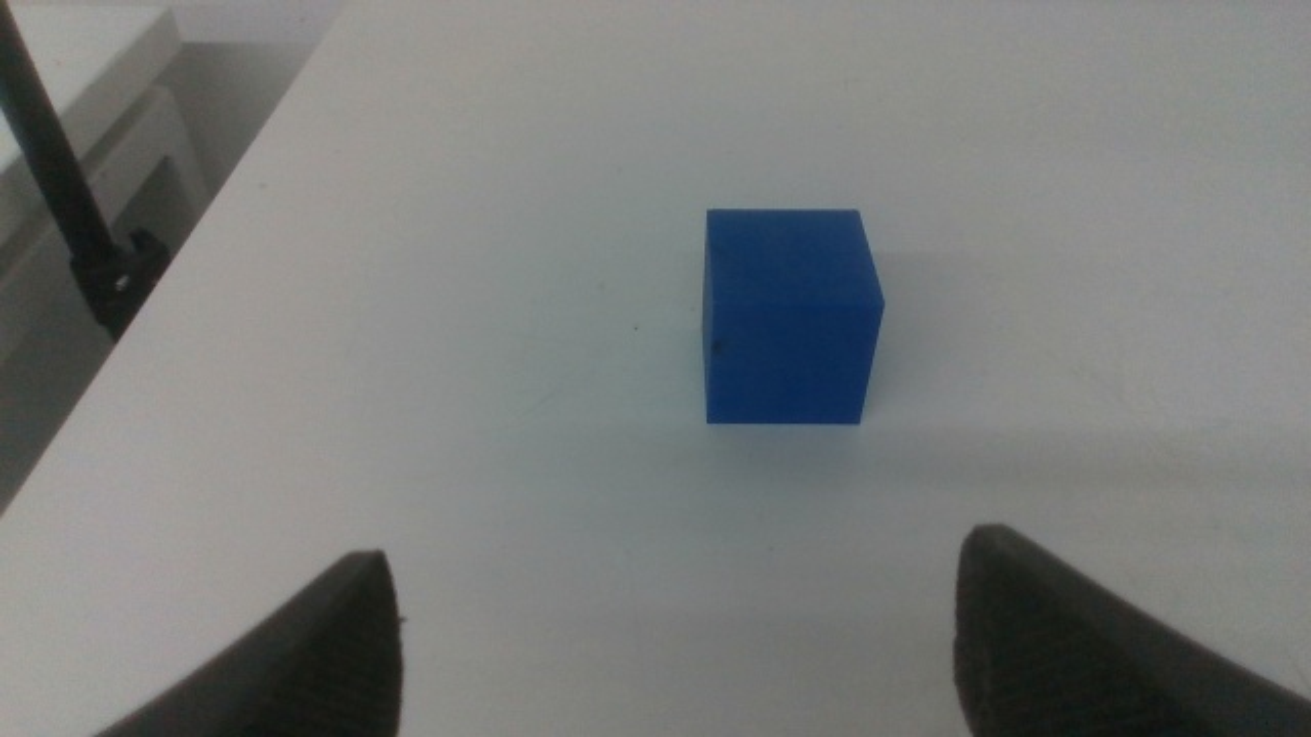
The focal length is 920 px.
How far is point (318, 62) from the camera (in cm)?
49.6
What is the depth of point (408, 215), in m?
0.381
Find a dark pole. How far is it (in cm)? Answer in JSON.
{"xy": [60, 185], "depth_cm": 42.5}
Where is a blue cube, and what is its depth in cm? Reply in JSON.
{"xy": [791, 314], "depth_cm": 25.7}
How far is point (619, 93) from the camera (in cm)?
46.4
